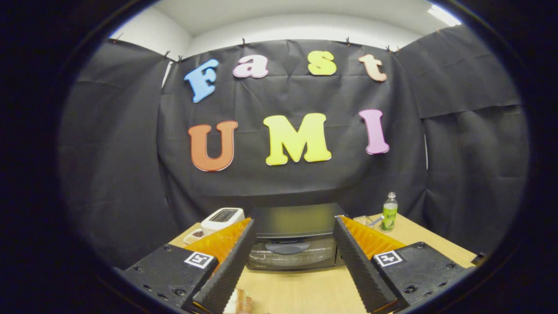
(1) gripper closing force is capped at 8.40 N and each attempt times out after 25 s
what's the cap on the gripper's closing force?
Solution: the closing force is capped at 8.40 N.
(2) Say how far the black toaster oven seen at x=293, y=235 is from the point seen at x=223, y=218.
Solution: About 33.2 centimetres.
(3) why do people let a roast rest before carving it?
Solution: resting lets the juices settle back into the meat so fewer run out when it's cut.
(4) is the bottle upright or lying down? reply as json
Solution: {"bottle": "upright"}
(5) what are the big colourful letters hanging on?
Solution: the black curtain
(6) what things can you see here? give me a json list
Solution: ["table", "bottle", "black boxy appliance", "white device", "colourful letters", "black curtain", "gripper fingers"]
